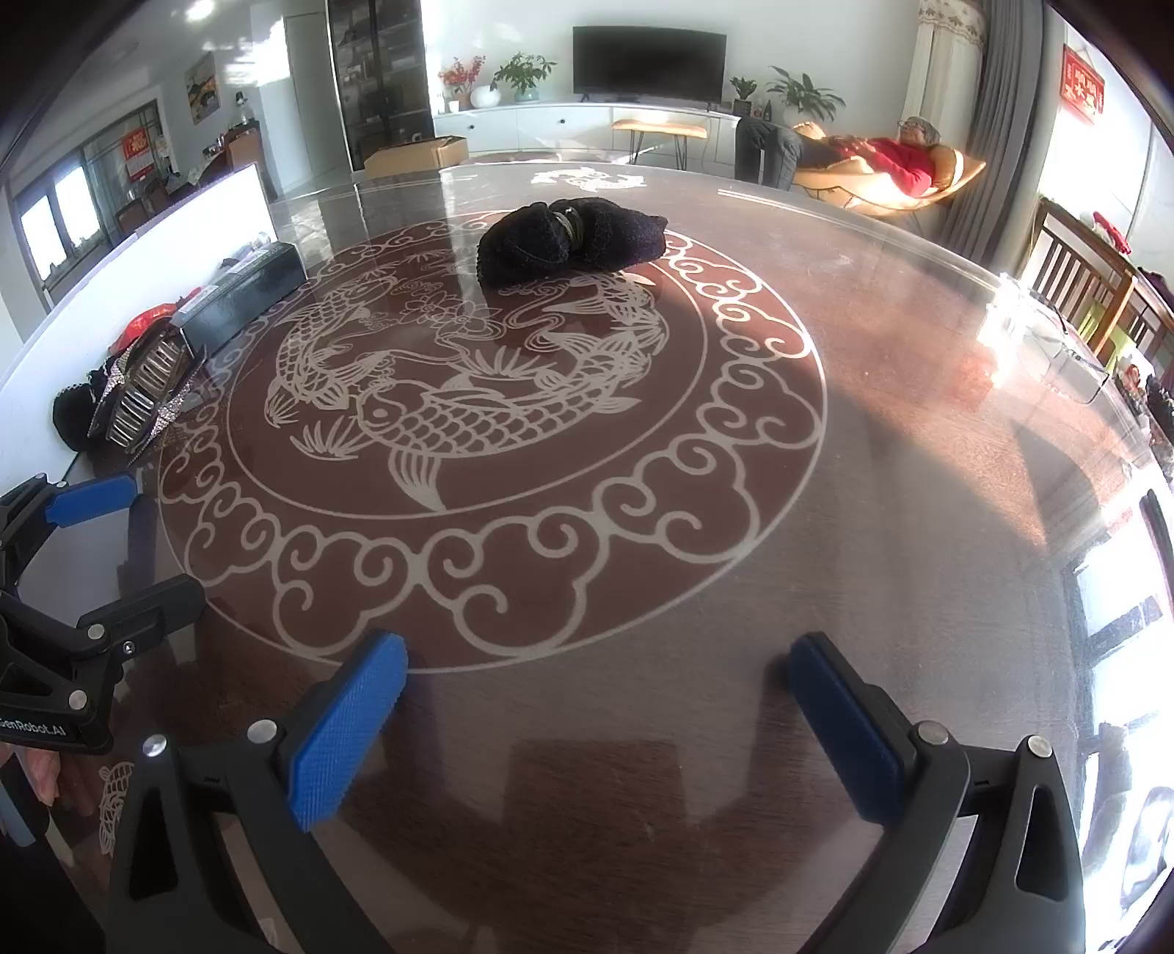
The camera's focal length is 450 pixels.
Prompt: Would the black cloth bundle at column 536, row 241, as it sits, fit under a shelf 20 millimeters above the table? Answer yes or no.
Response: No

